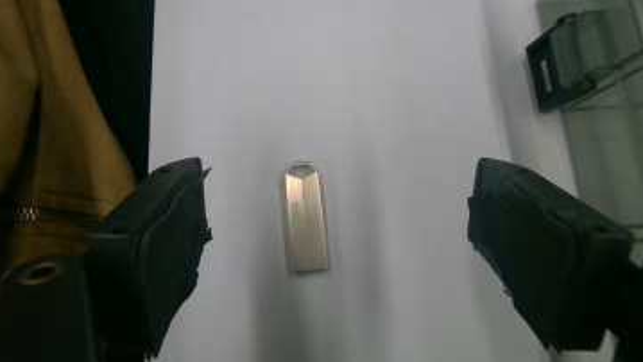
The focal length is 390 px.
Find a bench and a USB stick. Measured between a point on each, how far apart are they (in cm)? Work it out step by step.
Bench: pixel (375, 49), depth ≈ 15.5 cm
USB stick: pixel (305, 217), depth ≈ 13.9 cm
Difference in the image plane ≈ 7.0 cm
Depth difference = 15.5 - 13.9 = 1.6 cm
Total distance = √(difference in the image plane² + depth difference²) = √(7.0² + 1.6²) = 7.2 cm
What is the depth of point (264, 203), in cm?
14.2
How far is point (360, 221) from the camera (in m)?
0.140
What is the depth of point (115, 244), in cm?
6.3
